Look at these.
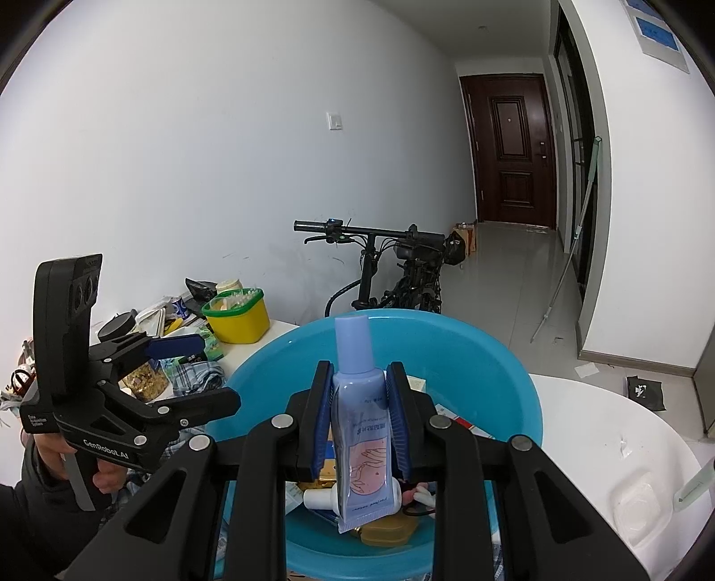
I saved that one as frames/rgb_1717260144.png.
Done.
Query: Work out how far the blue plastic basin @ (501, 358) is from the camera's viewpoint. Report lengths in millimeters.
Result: 270 millimeters
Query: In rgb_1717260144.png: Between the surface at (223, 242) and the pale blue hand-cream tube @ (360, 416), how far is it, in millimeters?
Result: 874 millimeters
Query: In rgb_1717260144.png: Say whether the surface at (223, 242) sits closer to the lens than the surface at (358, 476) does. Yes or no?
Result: no
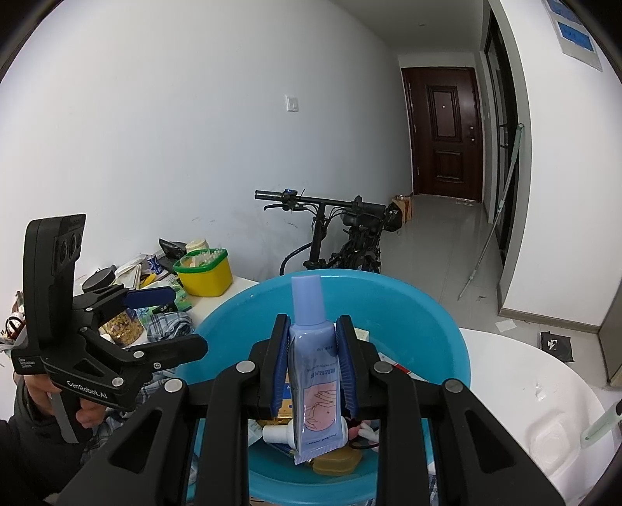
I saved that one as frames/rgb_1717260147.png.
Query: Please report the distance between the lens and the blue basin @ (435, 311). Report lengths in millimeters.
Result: 273 millimeters
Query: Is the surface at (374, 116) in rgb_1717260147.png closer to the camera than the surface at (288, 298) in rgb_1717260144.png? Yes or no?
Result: no
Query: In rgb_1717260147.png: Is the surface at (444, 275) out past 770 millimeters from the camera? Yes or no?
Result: yes
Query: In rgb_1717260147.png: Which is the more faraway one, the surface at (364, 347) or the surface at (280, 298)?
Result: the surface at (280, 298)
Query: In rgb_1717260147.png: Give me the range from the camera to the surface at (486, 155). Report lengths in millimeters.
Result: 2439 millimeters
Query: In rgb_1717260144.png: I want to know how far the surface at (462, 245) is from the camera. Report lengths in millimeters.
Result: 2491 millimeters
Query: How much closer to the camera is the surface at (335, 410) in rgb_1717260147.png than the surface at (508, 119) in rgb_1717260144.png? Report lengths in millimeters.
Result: 2483 millimeters
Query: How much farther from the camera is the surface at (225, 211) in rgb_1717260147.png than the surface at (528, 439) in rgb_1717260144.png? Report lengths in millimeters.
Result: 880 millimeters
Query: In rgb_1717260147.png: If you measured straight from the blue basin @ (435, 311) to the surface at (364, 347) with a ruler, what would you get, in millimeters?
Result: 230 millimeters
